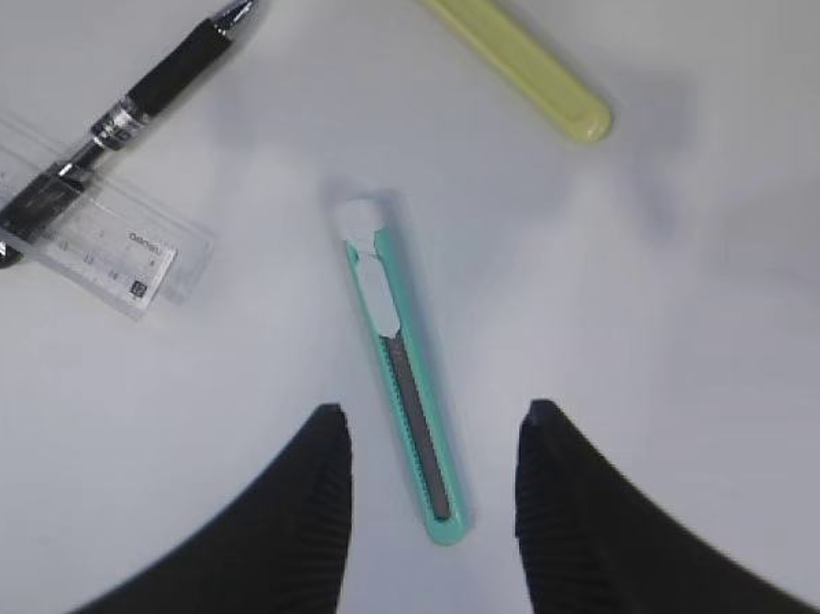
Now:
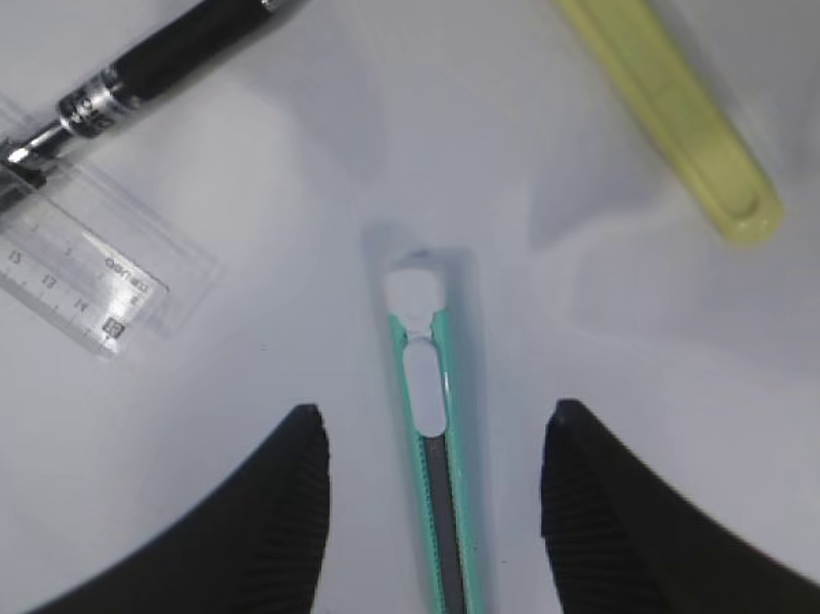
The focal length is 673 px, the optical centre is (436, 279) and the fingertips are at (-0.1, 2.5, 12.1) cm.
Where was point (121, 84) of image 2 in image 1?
[134, 106]
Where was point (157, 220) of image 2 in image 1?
[167, 210]
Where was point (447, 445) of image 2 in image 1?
[404, 343]
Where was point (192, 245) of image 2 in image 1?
[195, 224]
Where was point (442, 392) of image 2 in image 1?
[392, 295]
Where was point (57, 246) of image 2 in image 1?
[93, 232]
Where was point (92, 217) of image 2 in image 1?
[119, 211]
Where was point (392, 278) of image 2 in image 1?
[340, 212]
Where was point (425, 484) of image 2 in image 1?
[393, 383]
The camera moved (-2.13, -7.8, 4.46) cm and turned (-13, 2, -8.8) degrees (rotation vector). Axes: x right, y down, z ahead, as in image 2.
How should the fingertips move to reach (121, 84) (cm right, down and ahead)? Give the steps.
In image 1: (134, 106)
Lens distortion: small
Corrected for the turn = (134, 106) rotated by (13, -2, 8.8) degrees = (119, -128)
Shift in y = -128 - 84 = -212 px
Pixels from centre = -128 - 279 = -407 px
Depth = (focal length · move down - pixels from centre · move ahead) / shift = (673 · (-7.8) - (-407) · 4.46) / (-212) = (-5249.4 - (-1815.22)) / (-212) = -3434.18 / (-212) = 16.2 cm
Right of the camera = (x - centre x) · depth / focal length = (121 - 436) · 16.2 / 673 = -7.6 cm
Down from the camera = (y - centre y) · depth / focal length = (84 - 279) · 16.2 / 673 = -4.7 cm
Offset = (right, down, depth) - fingertips = (-7.6, -4.7, 16.2) - (-0.1, 2.5, 12.1) = (-7.5, -7.2, 4.1) cm
If I closed now, would that point be between the fingertips? no
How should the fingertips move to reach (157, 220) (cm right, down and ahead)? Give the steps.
In image 1: (167, 210)
Lens distortion: small
Corrected for the turn = (167, 210) rotated by (13, -2, 8.8) degrees = (150, 1)
Shift in y = 1 - 220 = -219 px
Pixels from centre = 1 - 279 = -278 px
Depth = (focal length · move down - pixels from centre · move ahead) / shift = (673 · (-7.8) - (-278) · 4.46) / (-219) = (-5249.4 - (-1239.88)) / (-219) = -4009.52 / (-219) = 18.3 cm
Right of the camera = (x - centre x) · depth / focal length = (157 - 436) · 18.3 / 673 = -7.6 cm
Down from the camera = (y - centre y) · depth / focal length = (220 - 279) · 18.3 / 673 = -1.6 cm
Offset = (right, down, depth) - fingertips = (-7.6, -1.6, 18.3) - (-0.1, 2.5, 12.1) = (-7.5, -4.1, 6.2) cm
If I closed now, would that point be between the fingertips? no
